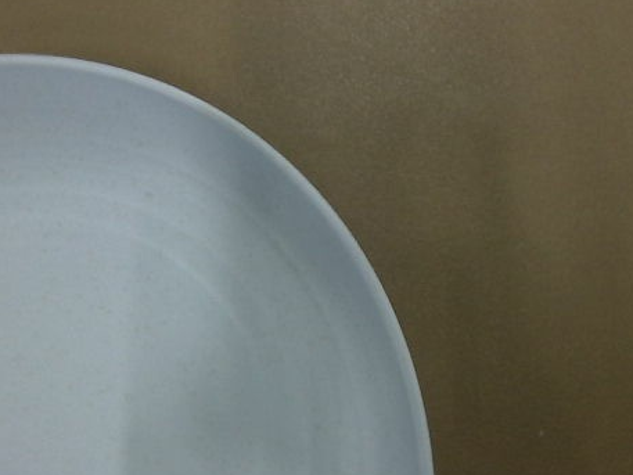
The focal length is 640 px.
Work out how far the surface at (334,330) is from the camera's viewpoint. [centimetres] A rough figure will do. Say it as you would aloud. seventeen centimetres
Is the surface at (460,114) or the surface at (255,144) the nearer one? the surface at (255,144)
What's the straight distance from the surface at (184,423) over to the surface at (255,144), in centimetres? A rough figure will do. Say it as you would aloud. eight centimetres
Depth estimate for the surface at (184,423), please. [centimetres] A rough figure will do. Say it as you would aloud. eighteen centimetres
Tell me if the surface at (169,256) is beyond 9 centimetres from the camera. yes
